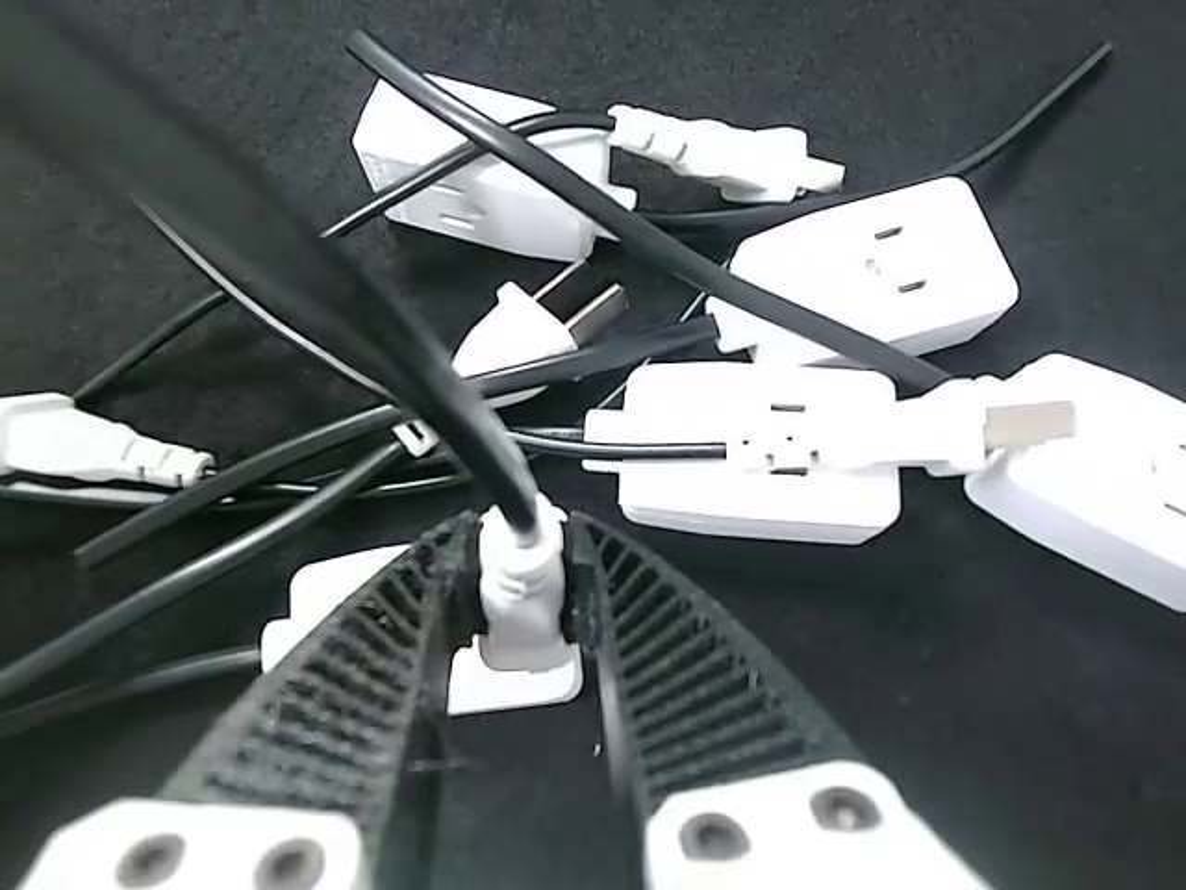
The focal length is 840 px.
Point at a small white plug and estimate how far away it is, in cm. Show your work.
Location: (755, 165)
Edges: (721, 190), (729, 124)
Size in pixels = sqrt((729 - 721)^2 + (190 - 124)^2) = 66 px
Physical size ≈ 1.3 cm
Depth = focal length * physical size / size in pixels = 840 * 1.3 / 66 = 16.5 cm
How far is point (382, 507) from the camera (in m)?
0.17
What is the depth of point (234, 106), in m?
0.20
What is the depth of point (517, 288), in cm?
17.2
